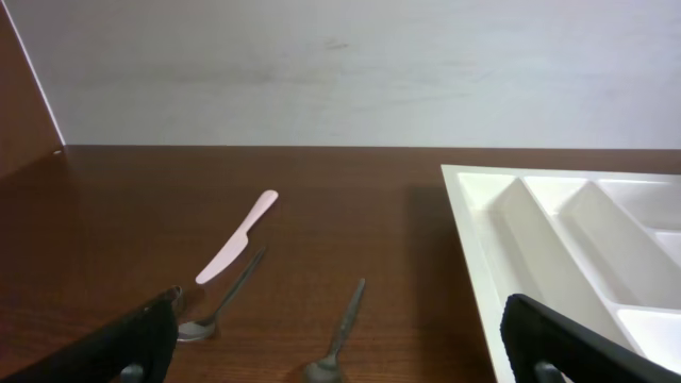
Q: If one sentence says the pink knife seen at (237, 243) is not left of centre and another says the pink knife seen at (237, 243) is not right of centre, which sentence is wrong, the first or the second?
A: The first
Q: If the image were mistakenly rotated a full 360 degrees, which side of centre would the pink knife seen at (237, 243) land on, right or left?
A: Left
Q: Using a heat-style depth colormap where near is light and far is dark, would the pink knife seen at (237, 243) or the spoon seen at (327, 363) be the darker patch? Answer the pink knife seen at (237, 243) or the spoon seen at (327, 363).
A: The pink knife
Q: A robot ignoring depth compares the image sizes of the utensil handle seen at (268, 197) and the spoon seen at (327, 363). Would it underestimate or overestimate the true size of the utensil handle seen at (268, 197) relative to the spoon seen at (327, 363)?
A: Underestimate
